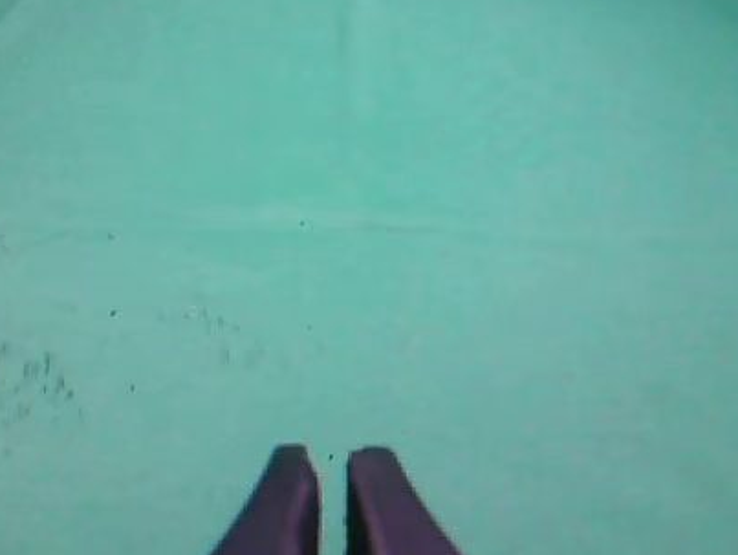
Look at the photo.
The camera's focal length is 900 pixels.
From this vantage point, how far off is the spot at pixel (634,215) (cm)? Digits only.
40.5
How much more remote from the camera is the spot at pixel (713,48) than the spot at pixel (86,273) (cm)? Digits only.
15.8
How far away from the viewer does the spot at pixel (147,288) sit (cm)? Digits only.
36.9
